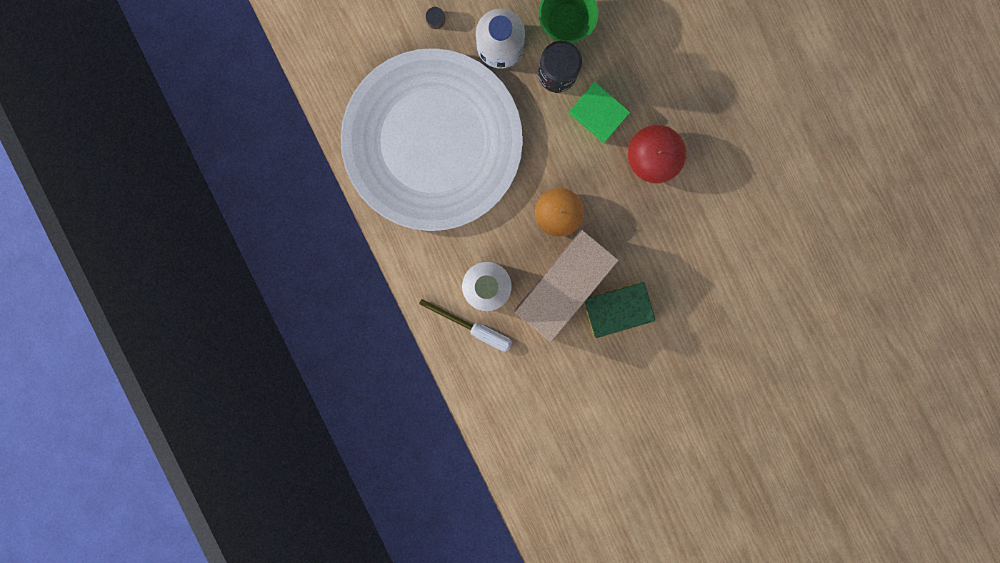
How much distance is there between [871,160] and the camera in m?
2.012

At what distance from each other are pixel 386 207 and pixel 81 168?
419mm

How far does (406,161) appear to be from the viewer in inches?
79.05

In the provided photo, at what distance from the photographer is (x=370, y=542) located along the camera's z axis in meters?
2.790

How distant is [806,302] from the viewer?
2016mm

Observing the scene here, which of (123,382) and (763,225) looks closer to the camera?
(123,382)

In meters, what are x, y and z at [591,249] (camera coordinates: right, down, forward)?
(0.121, -0.042, 1.929)

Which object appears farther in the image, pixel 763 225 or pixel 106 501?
pixel 106 501

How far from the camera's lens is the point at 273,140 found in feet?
9.567

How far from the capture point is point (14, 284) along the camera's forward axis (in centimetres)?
292.1

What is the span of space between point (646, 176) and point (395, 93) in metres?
0.361

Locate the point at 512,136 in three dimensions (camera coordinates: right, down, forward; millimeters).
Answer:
(17, -197, 1992)

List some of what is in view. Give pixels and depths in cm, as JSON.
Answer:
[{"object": "cylinder", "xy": [435, 18], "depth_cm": 197.9}, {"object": "block", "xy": [598, 112], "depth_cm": 197.5}]

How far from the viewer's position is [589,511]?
2020 millimetres

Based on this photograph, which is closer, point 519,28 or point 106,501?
point 519,28

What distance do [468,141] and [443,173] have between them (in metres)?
0.056

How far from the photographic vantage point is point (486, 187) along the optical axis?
1.999 meters

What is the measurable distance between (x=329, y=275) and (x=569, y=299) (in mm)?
1081
